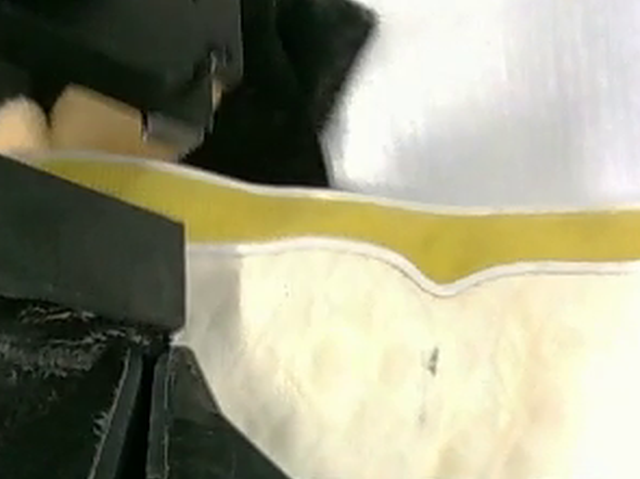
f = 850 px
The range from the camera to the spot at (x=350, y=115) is 30.6cm.
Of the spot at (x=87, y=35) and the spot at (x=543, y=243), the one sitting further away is the spot at (x=543, y=243).
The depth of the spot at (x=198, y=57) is 13.2cm.
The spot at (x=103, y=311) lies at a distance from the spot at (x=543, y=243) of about 19.3cm.
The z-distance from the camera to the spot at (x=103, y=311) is 13.3cm.
